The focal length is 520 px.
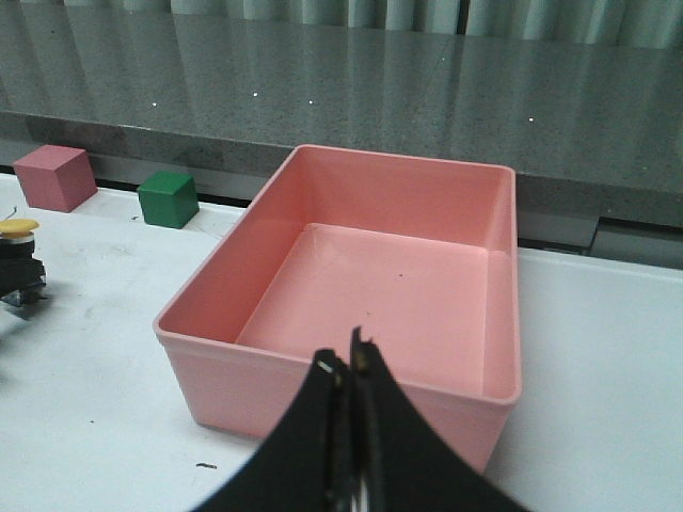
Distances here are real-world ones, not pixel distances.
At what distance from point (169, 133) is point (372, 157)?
257 mm

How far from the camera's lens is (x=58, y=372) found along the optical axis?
45.1 cm

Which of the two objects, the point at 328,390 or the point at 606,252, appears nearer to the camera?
the point at 328,390

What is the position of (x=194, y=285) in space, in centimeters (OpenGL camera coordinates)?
(-10.8, -3.1, -39.7)

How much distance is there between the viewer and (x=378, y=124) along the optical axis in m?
0.675

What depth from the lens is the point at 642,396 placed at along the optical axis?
435 mm

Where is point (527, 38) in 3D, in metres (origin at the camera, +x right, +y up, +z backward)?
(0.380, 0.410, -1.062)

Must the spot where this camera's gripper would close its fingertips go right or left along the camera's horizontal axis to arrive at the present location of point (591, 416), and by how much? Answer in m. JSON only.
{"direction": "right", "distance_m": 0.197}

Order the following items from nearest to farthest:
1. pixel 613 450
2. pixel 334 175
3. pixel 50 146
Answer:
pixel 613 450
pixel 334 175
pixel 50 146

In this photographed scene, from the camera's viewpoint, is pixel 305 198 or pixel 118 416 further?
pixel 305 198

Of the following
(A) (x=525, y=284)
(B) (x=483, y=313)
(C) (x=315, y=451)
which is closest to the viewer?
(C) (x=315, y=451)

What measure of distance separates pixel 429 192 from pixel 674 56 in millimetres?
685

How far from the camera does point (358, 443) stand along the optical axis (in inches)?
3.71

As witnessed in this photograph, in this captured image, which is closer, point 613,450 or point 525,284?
point 613,450

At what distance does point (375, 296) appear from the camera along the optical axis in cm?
53.1

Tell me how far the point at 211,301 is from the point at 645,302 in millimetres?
424

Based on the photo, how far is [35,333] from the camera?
1.611 feet

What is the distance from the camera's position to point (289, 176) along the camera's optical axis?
56.5cm

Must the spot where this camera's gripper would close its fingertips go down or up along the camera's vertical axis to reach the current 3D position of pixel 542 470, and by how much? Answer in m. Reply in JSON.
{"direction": "down", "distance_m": 0.131}

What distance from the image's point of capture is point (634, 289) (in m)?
0.548

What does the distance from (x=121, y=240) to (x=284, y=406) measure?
354 millimetres

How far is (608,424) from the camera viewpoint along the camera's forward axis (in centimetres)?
41.3

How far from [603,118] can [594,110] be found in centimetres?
3.2

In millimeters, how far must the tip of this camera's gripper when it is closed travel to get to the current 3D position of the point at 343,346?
363

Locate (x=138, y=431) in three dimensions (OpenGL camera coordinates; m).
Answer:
(-0.153, -0.143, -0.404)

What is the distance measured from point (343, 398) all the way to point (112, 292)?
0.502 metres

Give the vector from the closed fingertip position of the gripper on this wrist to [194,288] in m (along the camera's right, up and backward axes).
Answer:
(-0.111, -0.002, -0.280)
